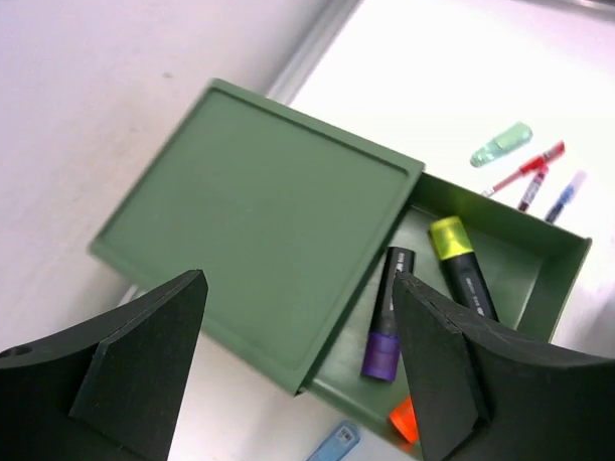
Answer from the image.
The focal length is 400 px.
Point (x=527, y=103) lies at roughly 52.8 centimeters from the camera.
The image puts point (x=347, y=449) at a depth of 41.6 centimeters.
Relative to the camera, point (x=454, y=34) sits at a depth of 58.8 centimeters.
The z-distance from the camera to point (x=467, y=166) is 51.3 centimeters.
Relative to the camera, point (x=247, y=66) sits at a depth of 58.5 centimeters.
